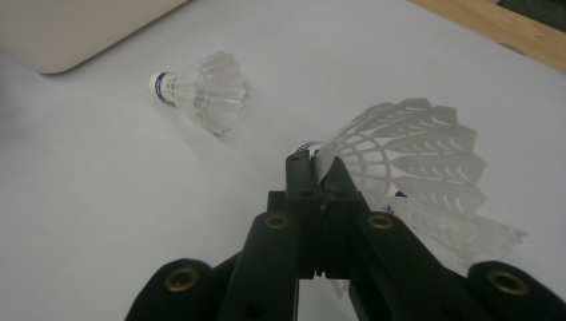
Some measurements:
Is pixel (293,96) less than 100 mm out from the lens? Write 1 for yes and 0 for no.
0
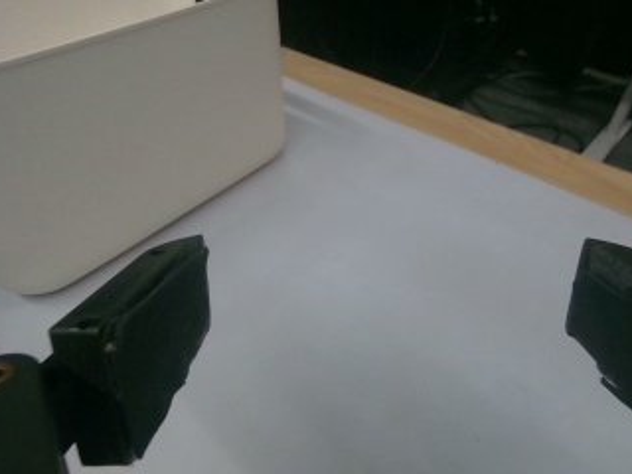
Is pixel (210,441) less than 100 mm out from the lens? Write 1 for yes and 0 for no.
0
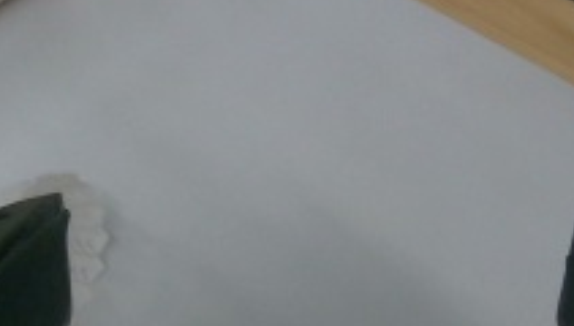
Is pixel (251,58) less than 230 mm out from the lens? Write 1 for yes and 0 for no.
0
